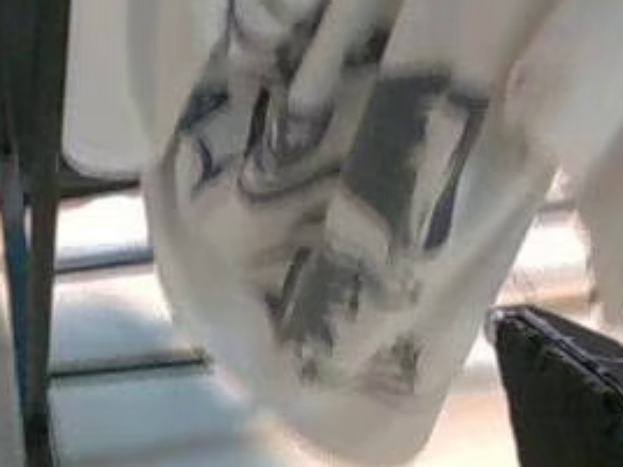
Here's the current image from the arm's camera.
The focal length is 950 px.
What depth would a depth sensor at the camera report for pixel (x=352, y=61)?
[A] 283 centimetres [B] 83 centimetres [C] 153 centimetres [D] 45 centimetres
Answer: D
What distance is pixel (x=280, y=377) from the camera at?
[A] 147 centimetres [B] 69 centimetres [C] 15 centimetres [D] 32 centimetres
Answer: B
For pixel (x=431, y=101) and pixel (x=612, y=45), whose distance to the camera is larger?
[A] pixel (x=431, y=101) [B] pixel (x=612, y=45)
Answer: A
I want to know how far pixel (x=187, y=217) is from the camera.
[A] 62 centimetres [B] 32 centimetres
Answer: A
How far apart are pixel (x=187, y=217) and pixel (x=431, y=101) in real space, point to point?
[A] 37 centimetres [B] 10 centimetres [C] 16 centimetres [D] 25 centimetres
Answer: D
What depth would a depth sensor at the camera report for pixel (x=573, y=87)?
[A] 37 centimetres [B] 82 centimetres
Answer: A
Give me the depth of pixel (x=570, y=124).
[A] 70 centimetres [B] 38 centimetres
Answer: B
